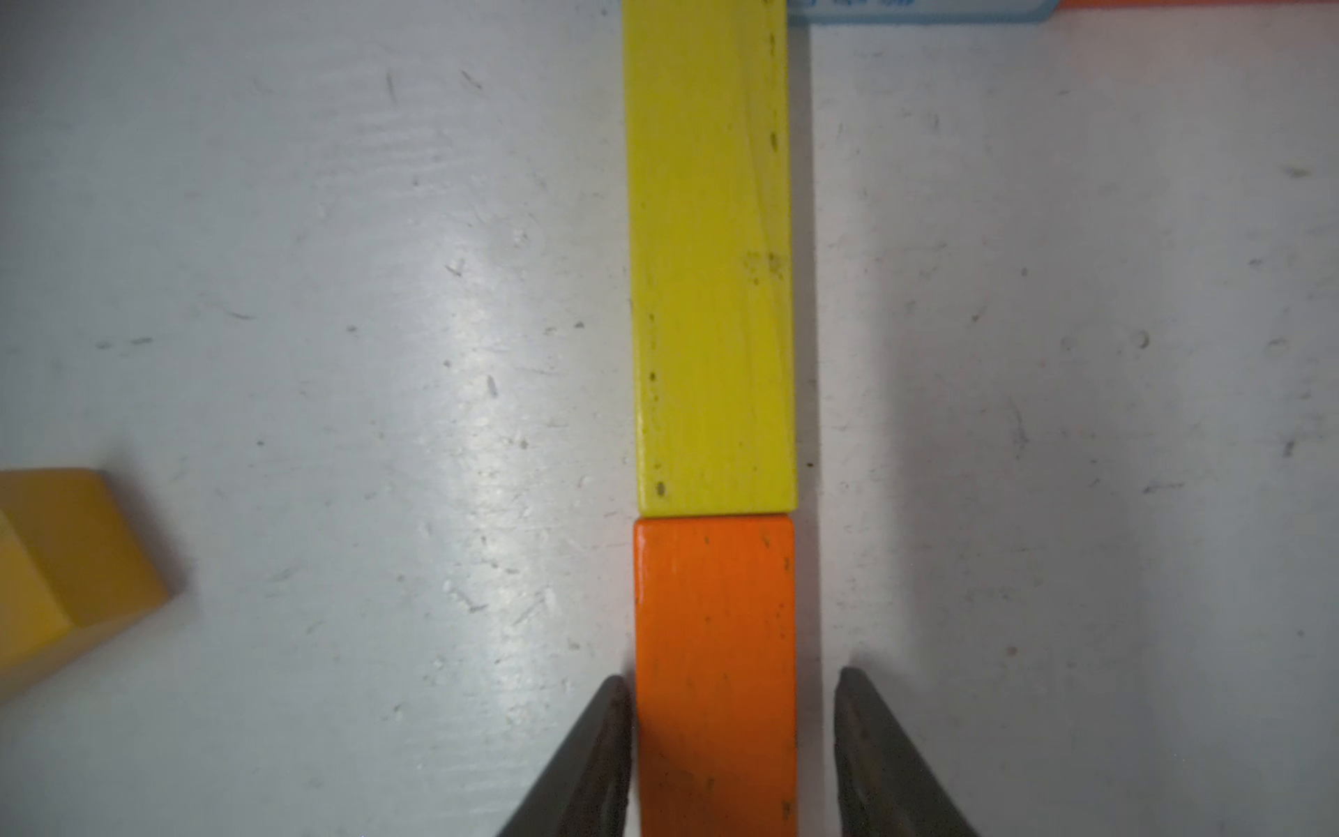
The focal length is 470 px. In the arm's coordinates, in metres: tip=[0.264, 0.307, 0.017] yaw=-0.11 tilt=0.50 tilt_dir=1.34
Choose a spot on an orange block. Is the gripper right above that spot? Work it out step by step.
Orange block: pixel (713, 615)
Spot straight below the gripper: (720, 705)
Offset right in the picture ≈ -0.002 m
Offset up in the picture ≈ 0.020 m
Picture right, in the arm's axes = (cos(yaw), sin(yaw)) = (cos(-0.11), sin(-0.11)) = (0.994, -0.110)
Picture up, in the arm's axes = (-sin(yaw), cos(yaw)) = (0.110, 0.994)
Move = offset right × picture right + offset up × picture up = -0.002 × (0.994, -0.110) + 0.020 × (0.110, 0.994) = (0.000, 0.020) m
New position = tip + move = (0.264, 0.307) + (0.000, 0.020) = (0.264, 0.327) m
Distance to move = √(0.000² + 0.020²) = 0.02000 m
Lined up (within 0.02 m)? 0.02000 ≥ 0.02, so no
